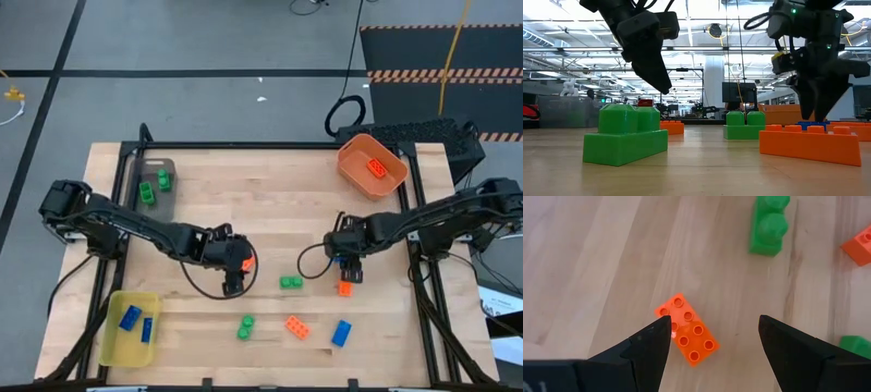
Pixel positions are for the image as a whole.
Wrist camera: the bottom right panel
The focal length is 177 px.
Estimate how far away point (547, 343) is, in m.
0.173
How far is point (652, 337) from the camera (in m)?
0.076
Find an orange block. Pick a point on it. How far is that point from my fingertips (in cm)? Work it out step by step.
Where the fingertips would meet: pixel (714, 326), depth ≈ 11.0 cm
Orange block: pixel (686, 329), depth ≈ 15.9 cm
Ahead = object depth - fingertip depth = 15.9 - 11.0 = 4.9 cm
Right of the fingertips ≈ -2.1 cm
Down from the fingertips ≈ 1.1 cm
Straight-line distance = sqrt(ahead^2 + right^2 + down^2) = sqrt(4.9^2 + (-2.1)^2 + 1.1^2) = 5.4 cm
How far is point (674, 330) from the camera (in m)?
0.156
